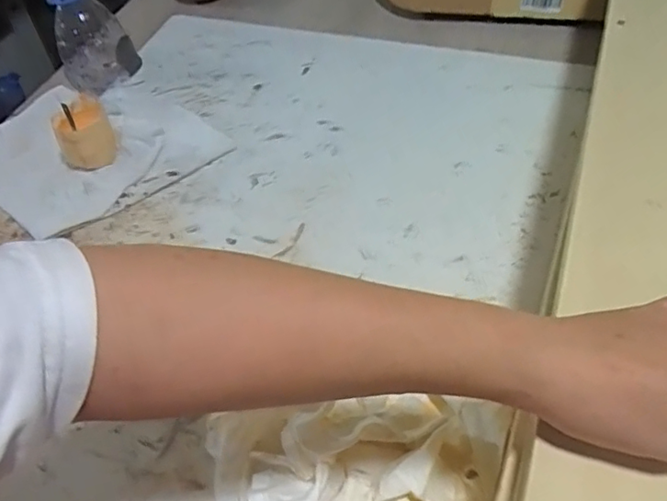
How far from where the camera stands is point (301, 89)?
72.7 centimetres

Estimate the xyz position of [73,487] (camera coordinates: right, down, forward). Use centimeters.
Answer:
(-19.9, 18.2, 42.0)

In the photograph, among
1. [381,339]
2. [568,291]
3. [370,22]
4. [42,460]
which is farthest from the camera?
[370,22]

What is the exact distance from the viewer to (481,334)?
0.799 feet

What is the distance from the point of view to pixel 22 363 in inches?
7.39

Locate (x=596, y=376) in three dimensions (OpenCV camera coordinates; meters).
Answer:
(0.106, 0.051, 0.238)

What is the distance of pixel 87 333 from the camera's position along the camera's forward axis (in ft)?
0.658

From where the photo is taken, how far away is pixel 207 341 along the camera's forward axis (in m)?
0.213

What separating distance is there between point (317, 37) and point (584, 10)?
1.128ft

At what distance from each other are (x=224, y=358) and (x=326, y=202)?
1.325 feet

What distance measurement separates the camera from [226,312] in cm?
21.6

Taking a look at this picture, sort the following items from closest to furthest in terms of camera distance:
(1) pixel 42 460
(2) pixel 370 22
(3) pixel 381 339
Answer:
(3) pixel 381 339 → (1) pixel 42 460 → (2) pixel 370 22

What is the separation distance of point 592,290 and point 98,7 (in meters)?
0.697

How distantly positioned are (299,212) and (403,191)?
0.360 ft

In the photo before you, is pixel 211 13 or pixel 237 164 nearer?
pixel 237 164

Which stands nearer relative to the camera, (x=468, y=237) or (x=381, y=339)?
(x=381, y=339)

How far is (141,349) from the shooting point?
0.681 ft

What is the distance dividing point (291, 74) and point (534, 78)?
296 mm

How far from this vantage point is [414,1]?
929mm

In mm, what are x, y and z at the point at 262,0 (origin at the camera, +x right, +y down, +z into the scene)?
(-109, -377, 872)

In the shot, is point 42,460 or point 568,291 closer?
point 568,291

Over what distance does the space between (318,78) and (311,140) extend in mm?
117

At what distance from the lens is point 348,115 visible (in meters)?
0.677
